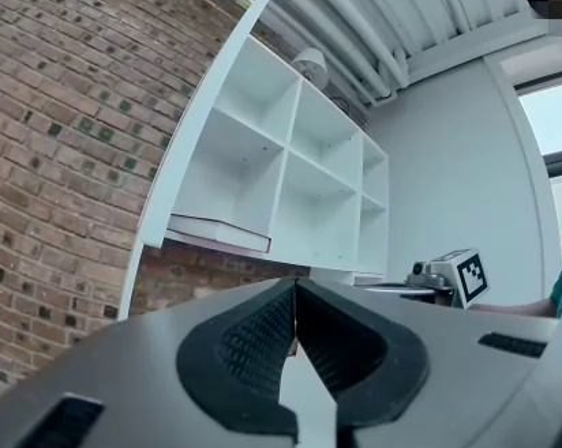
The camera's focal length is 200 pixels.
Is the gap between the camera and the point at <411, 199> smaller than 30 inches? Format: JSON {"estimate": false}
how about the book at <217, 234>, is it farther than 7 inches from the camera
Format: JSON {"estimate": true}
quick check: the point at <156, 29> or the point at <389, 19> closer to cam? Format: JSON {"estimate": "point at <156, 29>"}
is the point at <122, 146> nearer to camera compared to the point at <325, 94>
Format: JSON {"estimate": true}
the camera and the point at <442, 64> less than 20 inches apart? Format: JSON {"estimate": false}
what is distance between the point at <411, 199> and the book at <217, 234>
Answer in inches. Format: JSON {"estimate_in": 48.9}
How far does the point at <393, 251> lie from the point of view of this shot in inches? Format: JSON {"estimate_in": 47.1}
